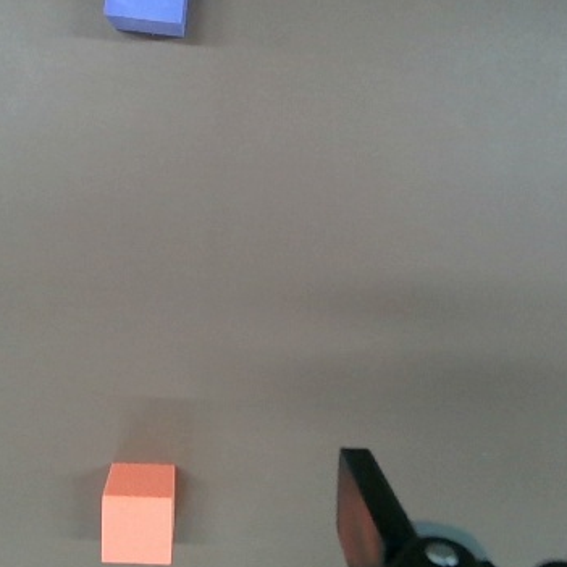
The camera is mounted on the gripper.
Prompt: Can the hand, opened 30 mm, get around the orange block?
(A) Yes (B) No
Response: (B) No

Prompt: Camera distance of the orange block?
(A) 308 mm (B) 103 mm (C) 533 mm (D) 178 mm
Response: (C) 533 mm

